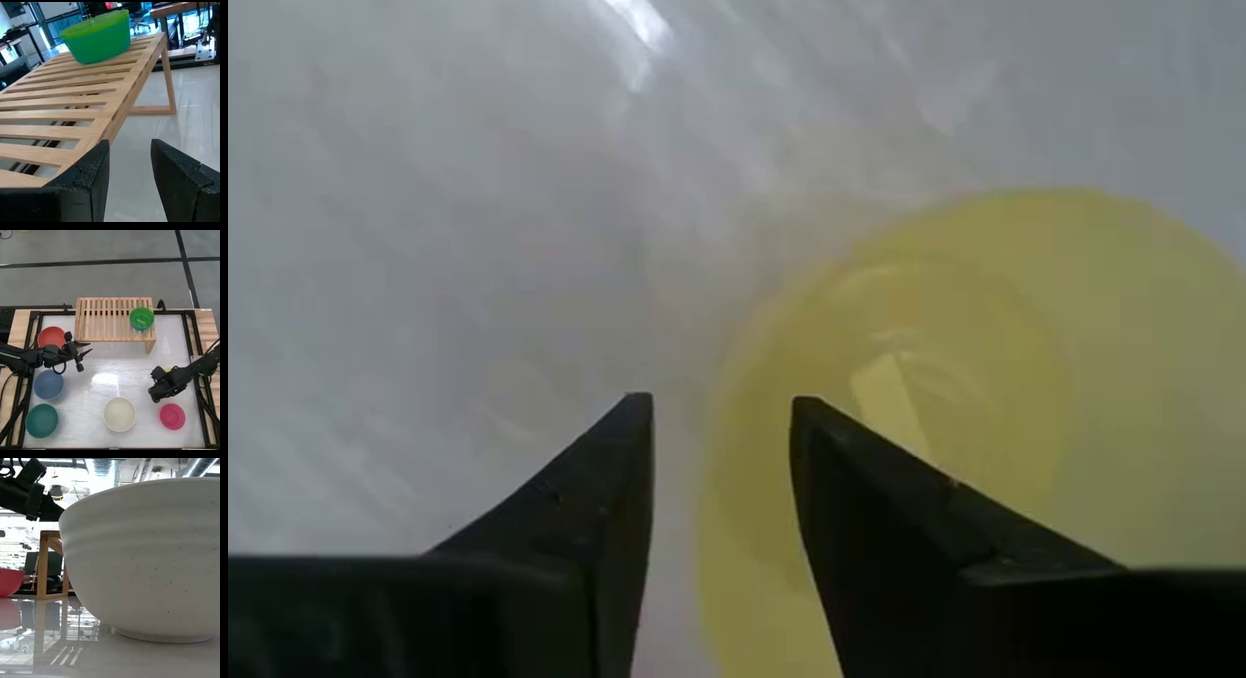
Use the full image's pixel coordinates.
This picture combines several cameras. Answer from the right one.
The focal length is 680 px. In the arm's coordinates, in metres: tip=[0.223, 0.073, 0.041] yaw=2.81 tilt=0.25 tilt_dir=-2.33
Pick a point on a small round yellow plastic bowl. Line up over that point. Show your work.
Small round yellow plastic bowl: at (985, 407)
Going straight down, the gripper lands at: (681, 362)
Gap right in the picture ~ 0.073 m
Gap up in the picture ~ -0.013 m
Picture right, in the arm's axes = (cos(yaw), sin(yaw)) = (cos(2.81), sin(2.81)) = (-0.946, 0.326)
Picture up, in the arm's axes = (-sin(yaw), cos(yaw)) = (-0.326, -0.946)
Move = gap right * picture right + gap up * picture up = 0.073 * (-0.946, 0.326) + (-0.013) * (-0.326, -0.946) = (-0.065, 0.036) m
New position = tip + move = (0.223, 0.073) + (-0.065, 0.036) = (0.158, 0.109) m
Distance to move = sqrt((-0.065)**2 + 0.036**2) = 0.074 m
Lined up to begin with (within 0.02 m)? 0.074 >= 0.02, so no
